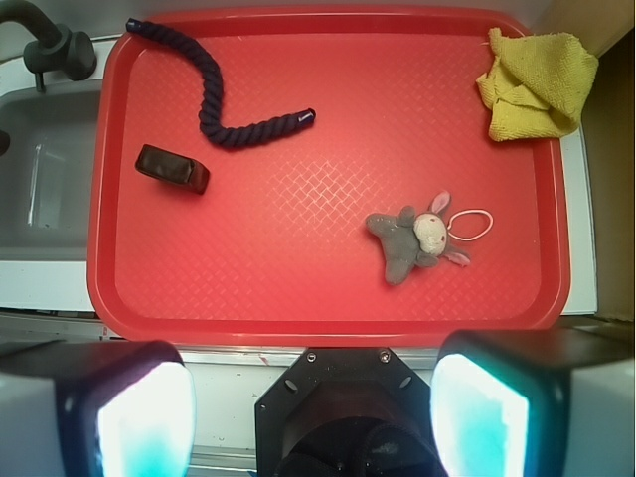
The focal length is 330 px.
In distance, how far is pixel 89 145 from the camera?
32.1cm

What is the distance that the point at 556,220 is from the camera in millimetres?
281

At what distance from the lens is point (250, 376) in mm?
293

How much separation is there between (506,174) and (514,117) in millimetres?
52

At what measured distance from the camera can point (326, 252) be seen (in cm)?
29.6

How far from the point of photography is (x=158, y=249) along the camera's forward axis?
0.983 ft

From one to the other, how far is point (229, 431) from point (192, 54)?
353 millimetres

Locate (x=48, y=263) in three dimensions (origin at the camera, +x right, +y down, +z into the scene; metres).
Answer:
(-0.256, 0.021, 0.315)

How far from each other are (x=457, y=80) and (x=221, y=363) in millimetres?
348

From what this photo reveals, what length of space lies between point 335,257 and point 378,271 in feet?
0.132

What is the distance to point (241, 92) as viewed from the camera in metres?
0.307

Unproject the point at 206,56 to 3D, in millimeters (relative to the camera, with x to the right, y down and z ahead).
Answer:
(-91, -177, 301)

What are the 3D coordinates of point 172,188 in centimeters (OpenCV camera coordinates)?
(-12.1, -5.1, 30.4)

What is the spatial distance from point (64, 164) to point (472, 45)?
43.0 centimetres

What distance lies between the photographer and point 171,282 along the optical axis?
0.296 meters

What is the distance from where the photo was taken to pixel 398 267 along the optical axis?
0.916ft

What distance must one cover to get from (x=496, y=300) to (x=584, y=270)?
97 mm

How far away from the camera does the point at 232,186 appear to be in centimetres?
30.3
